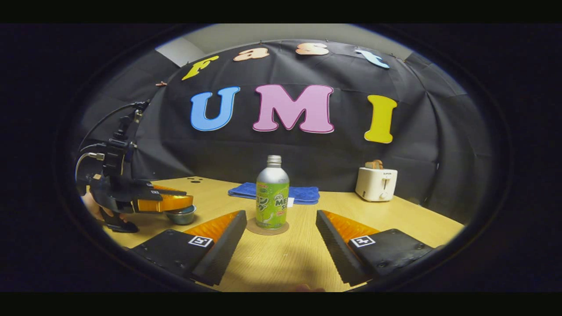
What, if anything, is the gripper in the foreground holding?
The gripper in the foreground is not holding anything.

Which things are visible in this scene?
The scene contains a green and silver bottle, a blue cloth, a white toaster, colorful letters on a dark backdrop, a wooden table, and gripper equipment with orange parts.

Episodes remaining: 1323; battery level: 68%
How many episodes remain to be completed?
There are 1323 episodes remaining.

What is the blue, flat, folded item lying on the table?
A folded cloth or towel.

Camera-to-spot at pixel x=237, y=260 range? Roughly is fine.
16 cm.

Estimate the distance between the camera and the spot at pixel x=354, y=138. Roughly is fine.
56 cm.

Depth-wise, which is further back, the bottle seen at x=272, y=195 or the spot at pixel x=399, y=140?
The spot at pixel x=399, y=140.

